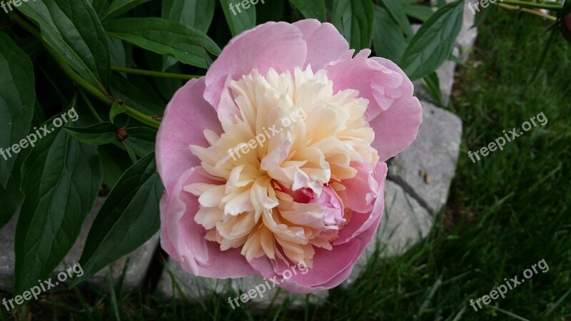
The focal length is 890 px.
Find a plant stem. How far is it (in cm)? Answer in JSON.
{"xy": [78, 77], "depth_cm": 53.4}
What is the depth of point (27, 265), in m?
0.535
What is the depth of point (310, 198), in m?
0.437
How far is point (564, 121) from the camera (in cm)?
96.6
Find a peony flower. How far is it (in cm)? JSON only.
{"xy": [283, 156], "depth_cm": 42.8}
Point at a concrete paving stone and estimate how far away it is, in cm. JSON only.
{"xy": [430, 158], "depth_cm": 88.0}
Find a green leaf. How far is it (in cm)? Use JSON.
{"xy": [53, 204], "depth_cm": 53.9}
